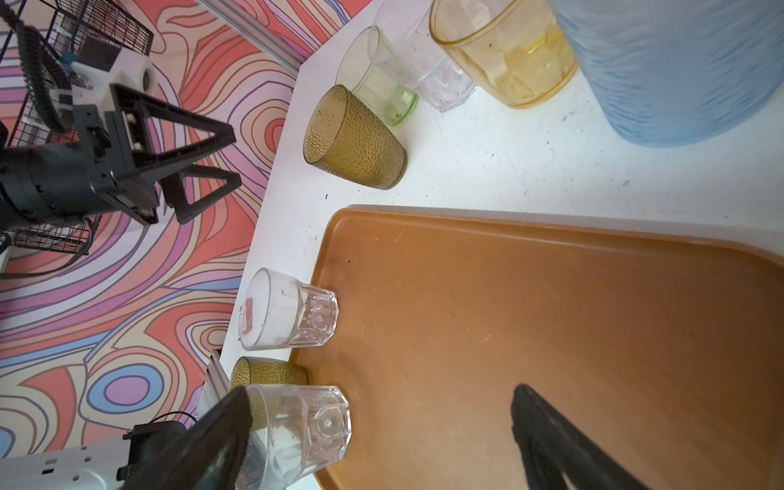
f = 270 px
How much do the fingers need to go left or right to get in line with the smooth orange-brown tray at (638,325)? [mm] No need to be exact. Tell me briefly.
140 mm right, roughly.
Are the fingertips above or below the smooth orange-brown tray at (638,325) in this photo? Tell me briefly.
In the photo, the fingertips are below the smooth orange-brown tray at (638,325).
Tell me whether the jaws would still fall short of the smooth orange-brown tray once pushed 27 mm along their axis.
yes
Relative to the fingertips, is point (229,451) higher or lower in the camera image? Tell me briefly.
Point (229,451) is lower in the camera image.
